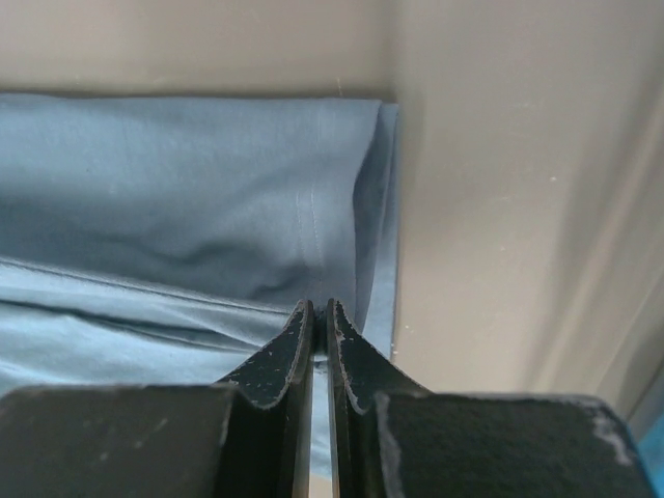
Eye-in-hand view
Operator: The spot at pixel x=212, y=21 — depth? Give it in m.
Robot: 0.153
Operator: Estimate depth: the spot at pixel x=587, y=209. Give it in m.
Robot: 0.161
Operator: what is distance of the spot at pixel x=475, y=383 to the camera
Give it in m.
Robot: 0.217
